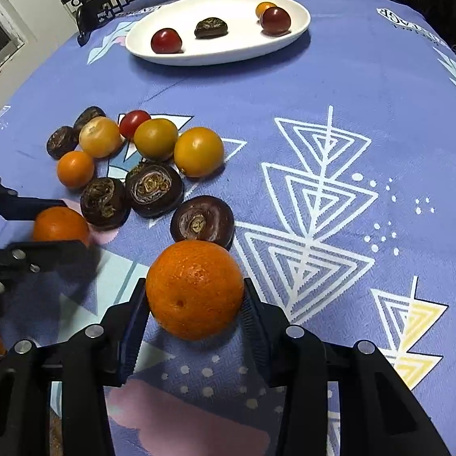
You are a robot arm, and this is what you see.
If the photo is cropped starting at the lower edge, would the biggest orange fruit at <195, 281> be removed before the red tomato at <134, 117>?
yes
For the red tomato at <134, 117> and the biggest orange fruit at <195, 281> to be equally far from the camera by moving only the red tomato at <134, 117>, should the red tomato at <134, 117> go away from the camera or toward the camera?
toward the camera
